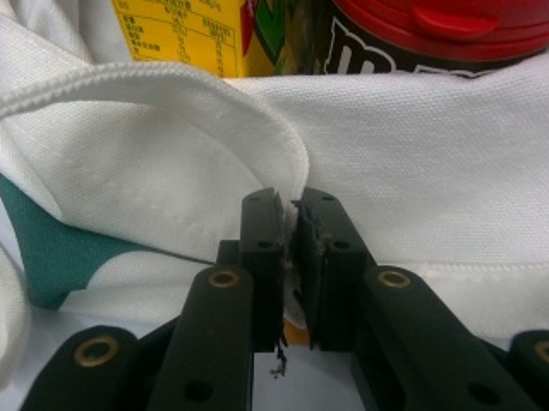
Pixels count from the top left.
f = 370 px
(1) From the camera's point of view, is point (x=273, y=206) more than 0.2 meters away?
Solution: nope
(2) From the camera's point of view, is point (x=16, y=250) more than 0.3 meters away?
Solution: nope
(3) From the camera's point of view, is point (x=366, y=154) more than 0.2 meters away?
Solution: nope
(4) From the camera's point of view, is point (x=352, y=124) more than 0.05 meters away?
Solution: yep
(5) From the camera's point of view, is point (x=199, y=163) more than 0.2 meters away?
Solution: nope
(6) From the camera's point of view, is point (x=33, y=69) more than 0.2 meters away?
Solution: nope
